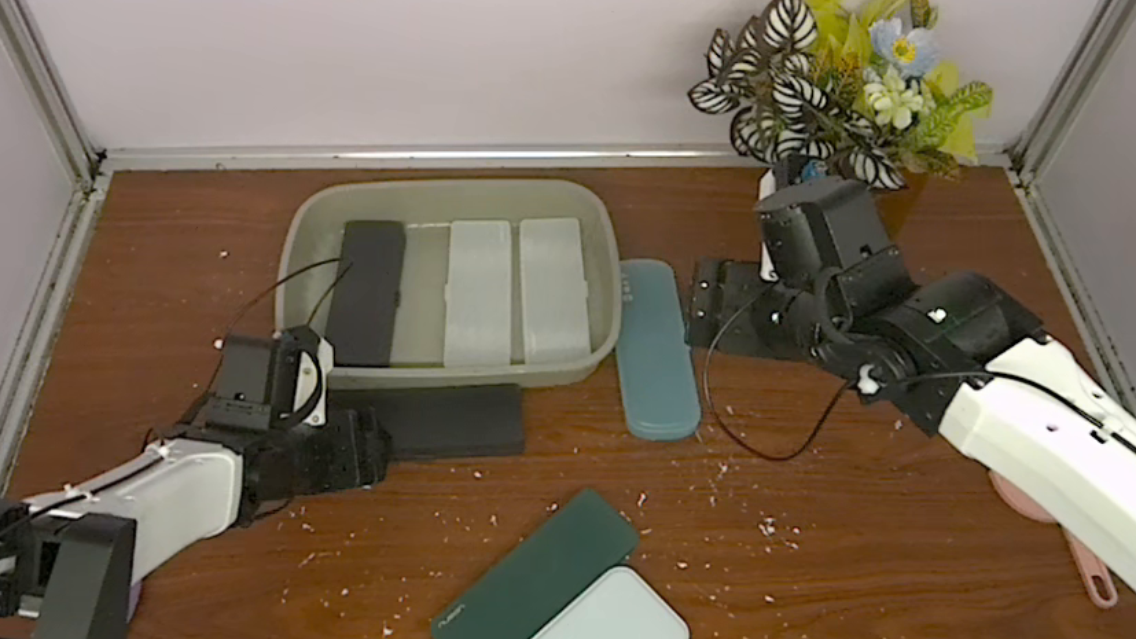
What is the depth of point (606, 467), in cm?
96.8
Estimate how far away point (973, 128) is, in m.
0.965
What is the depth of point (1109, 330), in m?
1.128
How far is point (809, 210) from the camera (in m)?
0.581
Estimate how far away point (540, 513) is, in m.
0.938
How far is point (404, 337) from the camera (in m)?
1.068
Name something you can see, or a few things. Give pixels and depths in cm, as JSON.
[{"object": "teal blue pencil case", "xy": [657, 352], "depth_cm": 104.0}, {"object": "dark green pencil case", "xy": [565, 559], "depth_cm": 89.8}]
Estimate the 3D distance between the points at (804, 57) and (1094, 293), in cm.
51.2
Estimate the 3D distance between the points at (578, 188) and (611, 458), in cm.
30.8
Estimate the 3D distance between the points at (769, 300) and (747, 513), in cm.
33.6
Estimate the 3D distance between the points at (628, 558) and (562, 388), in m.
0.185
